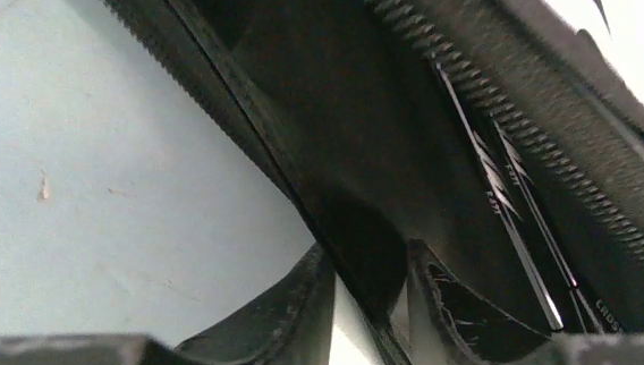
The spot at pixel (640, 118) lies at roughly 8.2 cm from the camera.
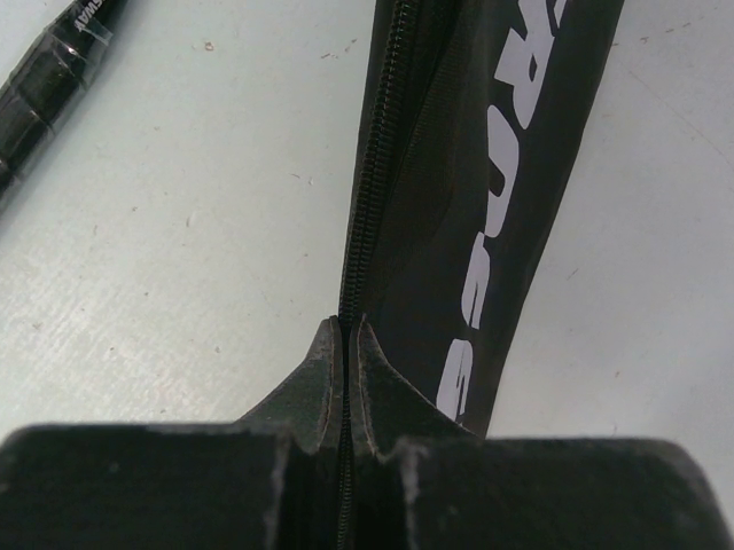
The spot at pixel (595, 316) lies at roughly 29.2 cm from the camera.
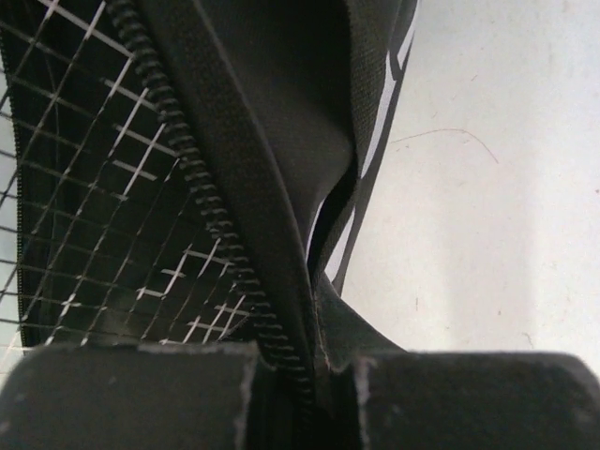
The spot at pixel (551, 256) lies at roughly 29.4 cm from the camera.
